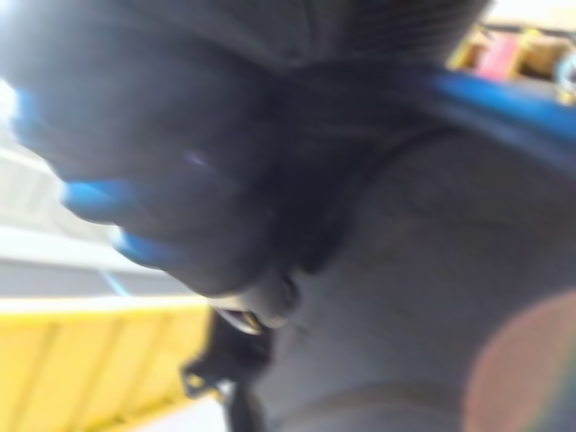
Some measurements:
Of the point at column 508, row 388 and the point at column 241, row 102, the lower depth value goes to the point at column 241, row 102.
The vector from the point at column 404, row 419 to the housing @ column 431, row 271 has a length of 90 millimeters.
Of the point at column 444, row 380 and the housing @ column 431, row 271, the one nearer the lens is the housing @ column 431, row 271.
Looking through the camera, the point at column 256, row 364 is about 199 millimeters away.
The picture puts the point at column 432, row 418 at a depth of 136 millimeters.
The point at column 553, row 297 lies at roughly 111 millimeters from the camera.
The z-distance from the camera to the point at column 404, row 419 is 142 millimeters.
